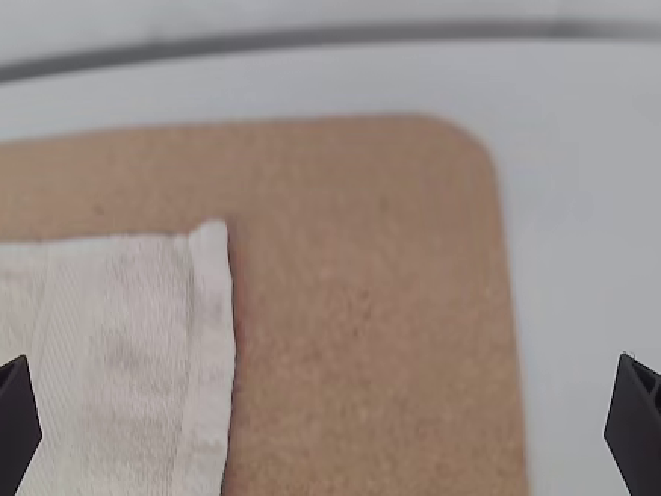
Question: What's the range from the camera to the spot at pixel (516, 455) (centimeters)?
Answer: 29.2 centimeters.

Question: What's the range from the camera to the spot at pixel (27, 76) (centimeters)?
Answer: 79.4 centimeters.

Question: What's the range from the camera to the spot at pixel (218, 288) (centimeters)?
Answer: 34.7 centimeters.

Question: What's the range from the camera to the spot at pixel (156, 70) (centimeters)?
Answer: 44.7 centimeters.

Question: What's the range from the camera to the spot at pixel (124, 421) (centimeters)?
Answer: 31.5 centimeters.

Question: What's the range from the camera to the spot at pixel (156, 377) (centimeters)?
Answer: 32.6 centimeters.

